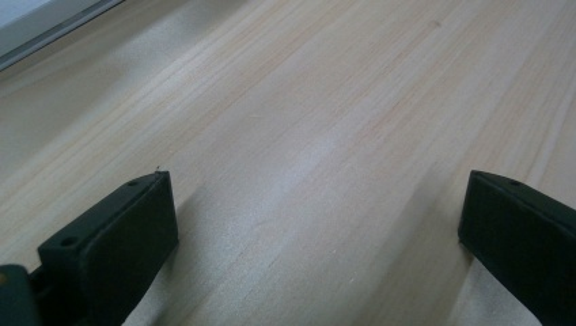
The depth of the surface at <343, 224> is four inches.
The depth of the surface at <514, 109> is five inches.
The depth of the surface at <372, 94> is five inches.
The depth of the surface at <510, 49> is five inches.
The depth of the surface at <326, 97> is five inches.
